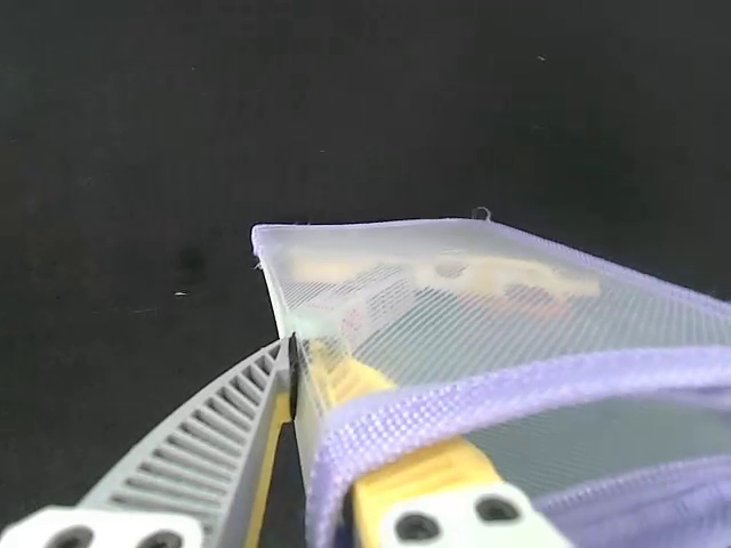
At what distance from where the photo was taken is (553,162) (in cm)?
34.5

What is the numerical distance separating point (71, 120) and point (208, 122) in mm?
87

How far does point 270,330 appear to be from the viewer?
30.9cm

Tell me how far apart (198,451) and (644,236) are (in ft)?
1.073

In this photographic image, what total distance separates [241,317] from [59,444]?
0.409 feet

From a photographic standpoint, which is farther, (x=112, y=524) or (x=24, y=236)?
(x=24, y=236)

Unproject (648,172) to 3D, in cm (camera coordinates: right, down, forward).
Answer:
(18.9, -6.6, 34.6)

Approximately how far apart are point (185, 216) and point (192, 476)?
0.259 metres

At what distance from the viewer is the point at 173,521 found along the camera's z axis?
76 mm

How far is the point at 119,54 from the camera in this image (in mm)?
342

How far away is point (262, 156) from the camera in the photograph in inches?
13.21

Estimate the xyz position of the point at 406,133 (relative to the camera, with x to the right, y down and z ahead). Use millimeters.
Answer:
(27, -93, 345)

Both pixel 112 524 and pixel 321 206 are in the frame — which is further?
pixel 321 206

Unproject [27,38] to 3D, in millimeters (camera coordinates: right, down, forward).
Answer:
(-220, -153, 336)

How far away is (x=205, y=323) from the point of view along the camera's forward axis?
0.311 m

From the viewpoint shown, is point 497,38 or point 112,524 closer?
point 112,524

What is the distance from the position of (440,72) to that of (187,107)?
171mm

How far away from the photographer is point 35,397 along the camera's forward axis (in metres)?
0.304

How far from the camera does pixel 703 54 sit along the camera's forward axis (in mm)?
365

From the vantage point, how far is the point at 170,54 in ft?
1.130

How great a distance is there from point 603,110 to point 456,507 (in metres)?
0.348
